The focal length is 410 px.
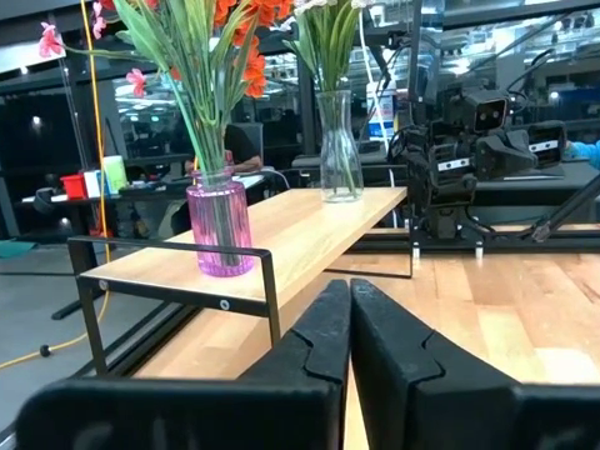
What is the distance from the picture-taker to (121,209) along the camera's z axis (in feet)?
11.64

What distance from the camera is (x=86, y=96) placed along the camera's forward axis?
3.68m

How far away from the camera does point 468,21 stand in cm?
320.5

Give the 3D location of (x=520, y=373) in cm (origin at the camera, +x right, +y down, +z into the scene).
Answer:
(21.8, 14.7, 39.8)

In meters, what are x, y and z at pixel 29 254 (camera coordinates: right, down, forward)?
(-2.835, 0.308, 4.179)

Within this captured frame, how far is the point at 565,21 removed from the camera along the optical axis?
309.0cm

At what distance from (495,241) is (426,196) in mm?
148

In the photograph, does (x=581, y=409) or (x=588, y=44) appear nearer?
(x=581, y=409)

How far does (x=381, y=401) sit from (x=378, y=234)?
2.568 ft

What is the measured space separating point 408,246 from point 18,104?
4435 millimetres

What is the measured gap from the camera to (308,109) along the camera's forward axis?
47.64 inches

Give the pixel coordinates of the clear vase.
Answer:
(339, 145)

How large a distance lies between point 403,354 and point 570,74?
393.6 centimetres

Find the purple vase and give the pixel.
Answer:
[218, 225]

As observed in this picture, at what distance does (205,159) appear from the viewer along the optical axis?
32.8 cm

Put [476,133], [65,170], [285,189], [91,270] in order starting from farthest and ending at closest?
[65,170]
[285,189]
[476,133]
[91,270]

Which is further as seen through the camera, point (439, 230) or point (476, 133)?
point (439, 230)

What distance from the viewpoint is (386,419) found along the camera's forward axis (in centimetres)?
6.9

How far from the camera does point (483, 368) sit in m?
0.06
